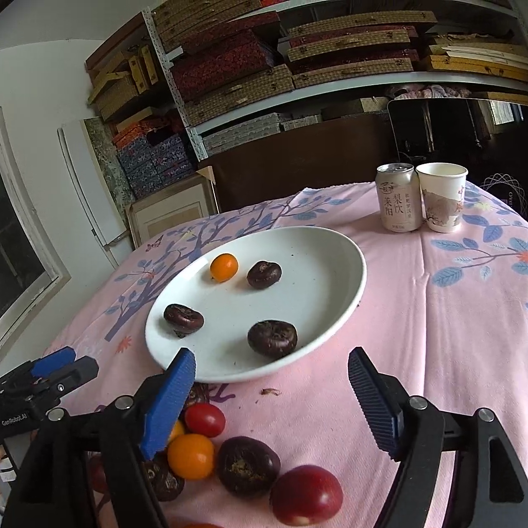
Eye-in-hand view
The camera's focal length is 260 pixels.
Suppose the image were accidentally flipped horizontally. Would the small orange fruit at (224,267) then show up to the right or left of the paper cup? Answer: right
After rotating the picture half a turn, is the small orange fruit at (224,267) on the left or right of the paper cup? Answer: right
